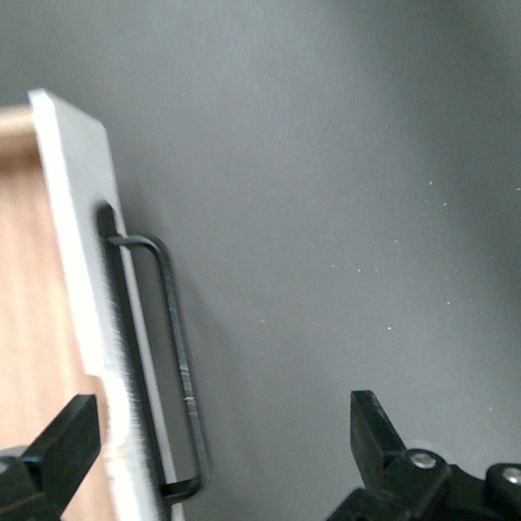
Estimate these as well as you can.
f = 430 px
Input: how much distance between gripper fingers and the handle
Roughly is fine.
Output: Around 133 millimeters, I'd say.
